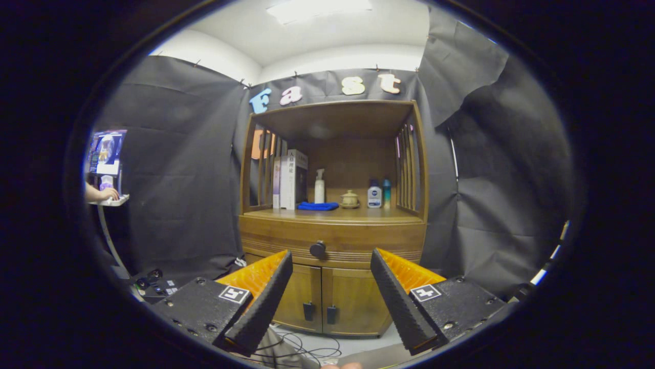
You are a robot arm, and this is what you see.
* **the small lidded pot at [350, 199] depth:** 67.2 cm
* **proximity winner the dark round knob at [318, 249] vs the drawer stand books at [291, 178]:** the dark round knob
* **camera depth of the folded blue cloth at [318, 206]:** 63.2 cm
* **the wooden cabinet at [332, 225] camera depth:** 40.5 cm
* **dist the wooden cabinet at [332, 225] to the dark round knob at [318, 249]:** 8.1 cm
